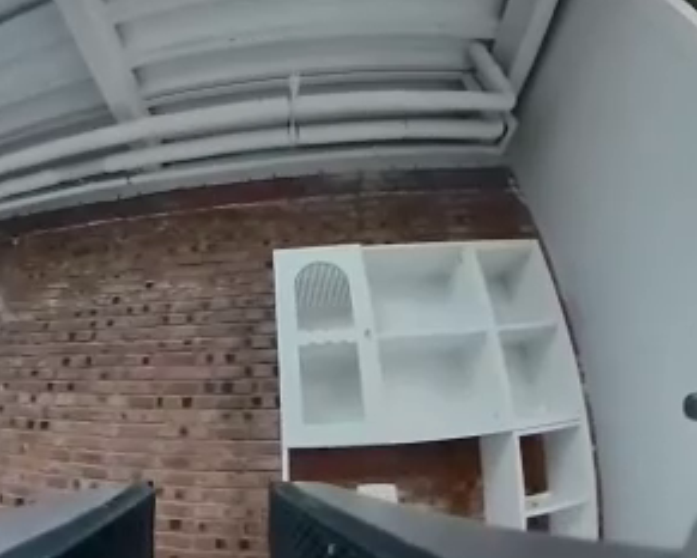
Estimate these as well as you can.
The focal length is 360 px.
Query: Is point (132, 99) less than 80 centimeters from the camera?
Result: No
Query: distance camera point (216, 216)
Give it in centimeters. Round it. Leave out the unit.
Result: 171
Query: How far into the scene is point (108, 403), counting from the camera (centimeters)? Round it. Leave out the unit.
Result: 121
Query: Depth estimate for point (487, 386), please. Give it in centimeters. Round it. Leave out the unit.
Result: 126
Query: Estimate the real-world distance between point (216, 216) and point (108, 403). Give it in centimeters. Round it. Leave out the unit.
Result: 103
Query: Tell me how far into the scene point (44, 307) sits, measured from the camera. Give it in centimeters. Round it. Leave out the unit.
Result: 135
